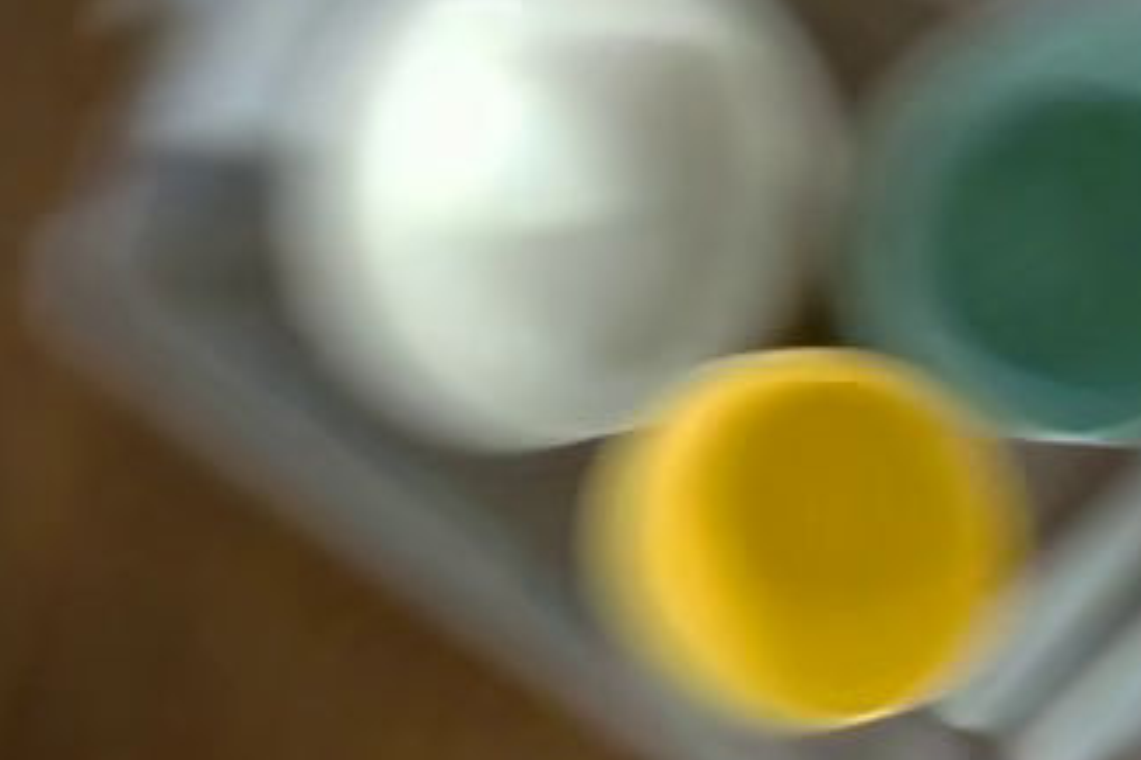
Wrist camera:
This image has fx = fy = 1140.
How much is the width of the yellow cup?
about 8.0 cm
